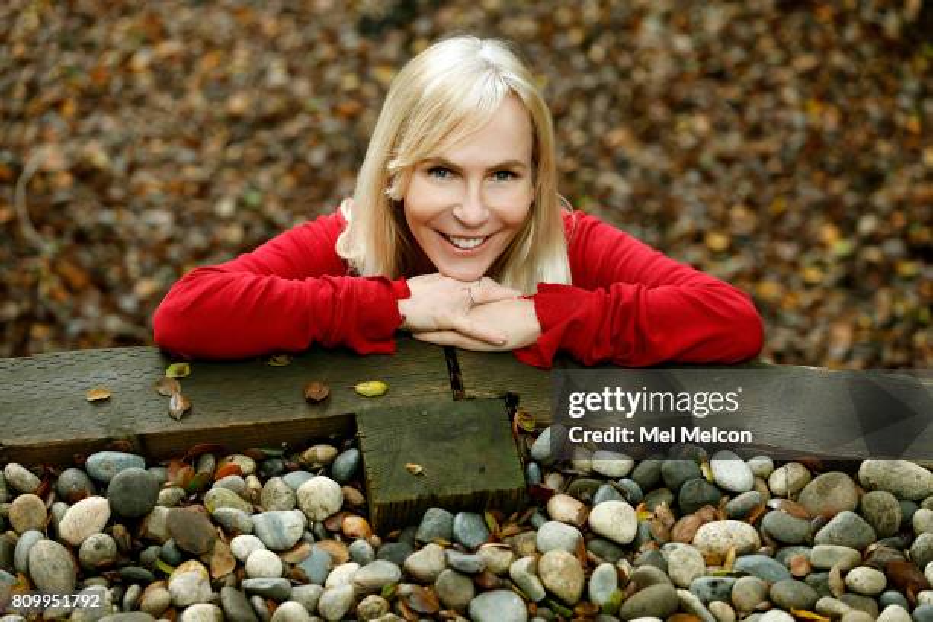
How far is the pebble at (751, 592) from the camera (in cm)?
204.3
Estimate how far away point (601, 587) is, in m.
2.031
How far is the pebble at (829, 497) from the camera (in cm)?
229.3
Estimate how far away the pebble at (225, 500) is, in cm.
220.9
